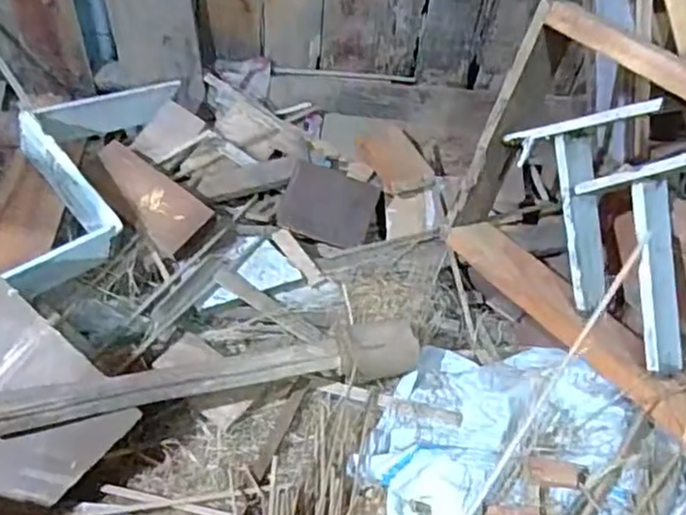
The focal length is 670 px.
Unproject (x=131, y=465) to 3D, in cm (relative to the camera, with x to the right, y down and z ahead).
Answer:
(-28.2, 27.7, 89.9)

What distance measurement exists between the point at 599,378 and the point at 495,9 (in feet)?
2.532

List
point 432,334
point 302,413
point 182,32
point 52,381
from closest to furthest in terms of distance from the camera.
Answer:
point 52,381 < point 302,413 < point 432,334 < point 182,32

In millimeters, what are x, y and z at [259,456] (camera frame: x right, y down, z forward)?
(-110, 264, 891)

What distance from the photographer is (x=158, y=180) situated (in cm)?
114.4

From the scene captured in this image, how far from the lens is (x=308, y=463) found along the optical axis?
86.6cm

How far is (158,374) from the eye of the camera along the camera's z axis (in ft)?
2.890

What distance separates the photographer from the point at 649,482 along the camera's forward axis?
0.860m

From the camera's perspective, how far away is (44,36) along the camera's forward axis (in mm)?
1292

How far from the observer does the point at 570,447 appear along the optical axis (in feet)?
3.002

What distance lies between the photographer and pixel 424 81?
145.5cm

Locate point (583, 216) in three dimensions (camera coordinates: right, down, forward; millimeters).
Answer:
(358, -60, 997)

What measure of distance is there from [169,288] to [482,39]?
2.658 ft

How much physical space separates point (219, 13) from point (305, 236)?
494mm

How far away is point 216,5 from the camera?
1.328 meters

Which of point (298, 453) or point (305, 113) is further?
point (305, 113)

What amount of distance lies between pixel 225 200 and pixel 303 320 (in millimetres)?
305

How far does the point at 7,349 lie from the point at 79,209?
331 mm

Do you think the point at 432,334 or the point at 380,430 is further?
the point at 432,334

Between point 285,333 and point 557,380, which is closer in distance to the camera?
point 557,380

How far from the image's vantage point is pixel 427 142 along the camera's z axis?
1.338 meters

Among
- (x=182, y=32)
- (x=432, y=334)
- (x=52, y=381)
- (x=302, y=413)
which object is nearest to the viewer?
(x=52, y=381)

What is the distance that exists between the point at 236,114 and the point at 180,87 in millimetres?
115
